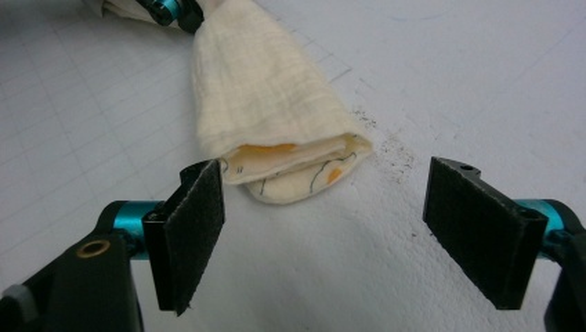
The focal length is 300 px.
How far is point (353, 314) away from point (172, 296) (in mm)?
78

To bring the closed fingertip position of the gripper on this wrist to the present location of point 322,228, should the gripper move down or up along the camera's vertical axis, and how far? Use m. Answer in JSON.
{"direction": "down", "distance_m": 0.023}

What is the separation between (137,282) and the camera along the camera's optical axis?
0.414 ft

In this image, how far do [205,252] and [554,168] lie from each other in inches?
6.71

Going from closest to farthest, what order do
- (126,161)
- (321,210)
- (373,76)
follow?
(321,210) → (126,161) → (373,76)

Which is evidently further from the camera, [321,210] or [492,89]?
[492,89]

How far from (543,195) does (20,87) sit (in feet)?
1.064

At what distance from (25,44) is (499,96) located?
1.127 ft

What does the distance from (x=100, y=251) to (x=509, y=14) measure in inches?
11.16

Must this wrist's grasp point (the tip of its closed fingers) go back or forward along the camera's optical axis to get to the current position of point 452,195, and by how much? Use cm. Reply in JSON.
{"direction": "back", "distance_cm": 2.8}

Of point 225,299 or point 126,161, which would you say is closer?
point 225,299

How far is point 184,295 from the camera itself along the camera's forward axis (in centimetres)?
7.3

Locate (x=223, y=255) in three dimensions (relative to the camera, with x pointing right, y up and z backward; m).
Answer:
(-0.031, -0.041, -0.136)

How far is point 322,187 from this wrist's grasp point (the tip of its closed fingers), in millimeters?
38

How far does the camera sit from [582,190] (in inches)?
5.60

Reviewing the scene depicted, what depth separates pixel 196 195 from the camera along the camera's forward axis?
0.272ft

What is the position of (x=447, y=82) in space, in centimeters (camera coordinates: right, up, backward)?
(9.6, 5.2, -18.6)

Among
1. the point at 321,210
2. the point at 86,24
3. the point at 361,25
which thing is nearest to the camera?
the point at 321,210

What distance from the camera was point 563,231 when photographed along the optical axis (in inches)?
2.59

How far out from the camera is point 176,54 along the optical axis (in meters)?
0.217

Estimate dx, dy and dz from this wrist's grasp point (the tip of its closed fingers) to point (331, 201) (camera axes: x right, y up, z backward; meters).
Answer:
(0.010, -0.011, -0.035)

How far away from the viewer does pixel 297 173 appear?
15.2cm

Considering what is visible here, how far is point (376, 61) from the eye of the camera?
20.0cm

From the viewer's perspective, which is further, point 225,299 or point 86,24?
point 86,24

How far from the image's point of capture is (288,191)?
149 millimetres

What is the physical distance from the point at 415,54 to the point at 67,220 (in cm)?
22.7

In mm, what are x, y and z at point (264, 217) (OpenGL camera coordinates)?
(-13, -25, -145)
